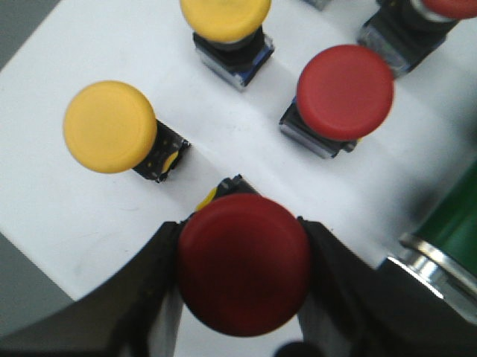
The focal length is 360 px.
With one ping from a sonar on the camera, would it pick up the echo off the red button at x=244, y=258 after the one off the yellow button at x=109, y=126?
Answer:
no
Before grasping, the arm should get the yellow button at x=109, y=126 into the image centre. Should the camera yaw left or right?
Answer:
left
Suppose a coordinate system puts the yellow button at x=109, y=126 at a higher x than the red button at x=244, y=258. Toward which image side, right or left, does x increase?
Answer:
left
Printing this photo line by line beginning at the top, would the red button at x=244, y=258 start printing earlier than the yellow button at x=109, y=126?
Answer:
no
